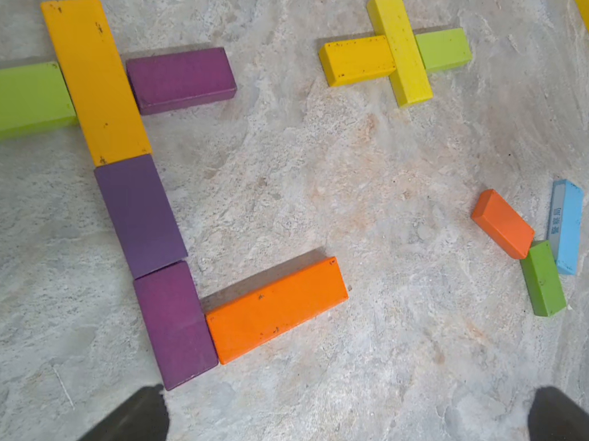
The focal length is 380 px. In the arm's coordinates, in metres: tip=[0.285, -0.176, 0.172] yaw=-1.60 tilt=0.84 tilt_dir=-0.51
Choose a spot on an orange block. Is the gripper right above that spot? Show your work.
Orange block: at (268, 311)
Going straight down, the gripper lands at: (234, 337)
Error right in the picture ≈ 0.019 m
Error up in the picture ≈ 0.012 m
Picture right, in the arm's axes = (cos(yaw), sin(yaw)) = (cos(-1.60), sin(-1.60)) = (-0.029, -1.000)
Picture up, in the arm's axes = (-sin(yaw), cos(yaw)) = (1.000, -0.029)
Move = error right · picture right + error up · picture up = 0.019 · (-0.029, -1.000) + 0.012 · (1.000, -0.029) = (0.011, -0.019) m
Goal = tip + move = (0.285, -0.176) + (0.011, -0.019) = (0.296, -0.195) m
Distance to move = √(0.011² + (-0.019)²) = 0.022 m
Lined up (within 0.02 m)? 0.022 ≥ 0.02, so no
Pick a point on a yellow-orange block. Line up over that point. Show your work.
Yellow-orange block: at (86, 50)
Going straight down, the gripper lands at: (234, 337)
Error right in the picture ≈ -0.091 m
Error up in the picture ≈ 0.143 m
Picture right, in the arm's axes = (cos(yaw), sin(yaw)) = (cos(-1.60), sin(-1.60)) = (-0.029, -1.000)
Picture up, in the arm's axes = (-sin(yaw), cos(yaw)) = (1.000, -0.029)
Move = error right · picture right + error up · picture up = -0.091 · (-0.029, -1.000) + 0.143 · (1.000, -0.029) = (0.146, 0.087) m
Goal = tip + move = (0.285, -0.176) + (0.146, 0.087) = (0.431, -0.089) m
Distance to move = √(0.146² + 0.087²) = 0.170 m
Lined up to begin with (within 0.02 m)? 0.170 ≥ 0.02, so no
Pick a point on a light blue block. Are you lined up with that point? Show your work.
Light blue block: at (565, 219)
Going straight down, the gripper lands at: (234, 337)
Error right in the picture ≈ 0.309 m
Error up in the picture ≈ 0.085 m
Picture right, in the arm's axes = (cos(yaw), sin(yaw)) = (cos(-1.60), sin(-1.60)) = (-0.029, -1.000)
Picture up, in the arm's axes = (-sin(yaw), cos(yaw)) = (1.000, -0.029)
Move = error right · picture right + error up · picture up = 0.309 · (-0.029, -1.000) + 0.085 · (1.000, -0.029) = (0.076, -0.311) m
Goal = tip + move = (0.285, -0.176) + (0.076, -0.311) = (0.361, -0.487) m
Distance to move = √(0.076² + (-0.311)²) = 0.320 m
Lined up (within 0.02 m)? 0.320 ≥ 0.02, so no
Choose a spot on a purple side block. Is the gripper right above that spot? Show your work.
Purple side block: at (181, 78)
Going straight down, the gripper lands at: (234, 337)
Error right in the picture ≈ -0.043 m
Error up in the picture ≈ 0.139 m
Picture right, in the arm's axes = (cos(yaw), sin(yaw)) = (cos(-1.60), sin(-1.60)) = (-0.029, -1.000)
Picture up, in the arm's axes = (-sin(yaw), cos(yaw)) = (1.000, -0.029)
Move = error right · picture right + error up · picture up = -0.043 · (-0.029, -1.000) + 0.139 · (1.000, -0.029) = (0.140, 0.039) m
Goal = tip + move = (0.285, -0.176) + (0.140, 0.039) = (0.425, -0.137) m
Distance to move = √(0.140² + 0.039²) = 0.145 m
Lined up (within 0.02 m)? 0.145 ≥ 0.02, so no
